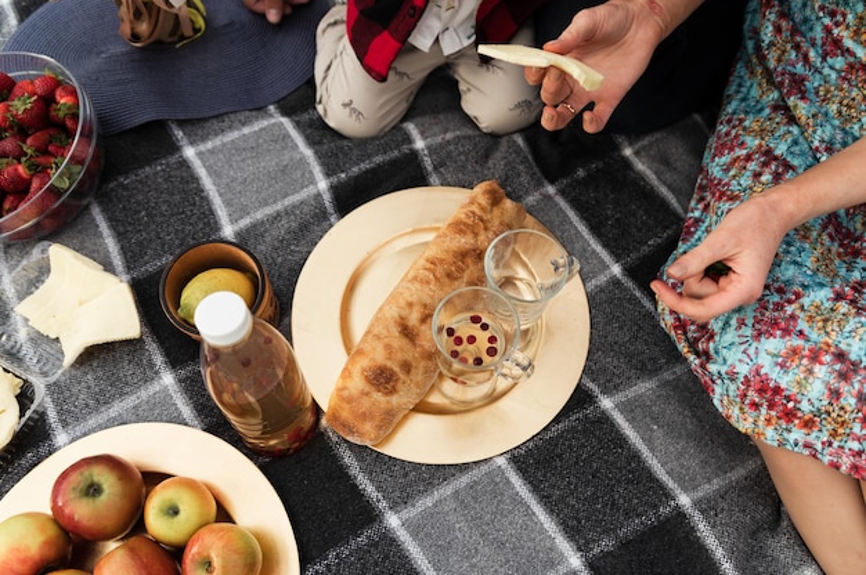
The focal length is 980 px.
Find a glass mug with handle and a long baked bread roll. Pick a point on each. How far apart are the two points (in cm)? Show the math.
Glass mug with handle: at (529, 274), depth ≈ 96.9 cm
Long baked bread roll: at (408, 319), depth ≈ 91.5 cm
Difference across the image ≈ 12.6 cm
Depth difference = 96.9 - 91.5 = 5.4 cm
Distance = √(difference across the image² + depth difference²) = √(12.6² + 5.4²) = 13.7 cm
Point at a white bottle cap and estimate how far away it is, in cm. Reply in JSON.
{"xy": [223, 318], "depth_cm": 70.2}
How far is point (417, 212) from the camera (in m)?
1.019
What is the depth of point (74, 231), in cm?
106.6
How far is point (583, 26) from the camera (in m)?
0.916
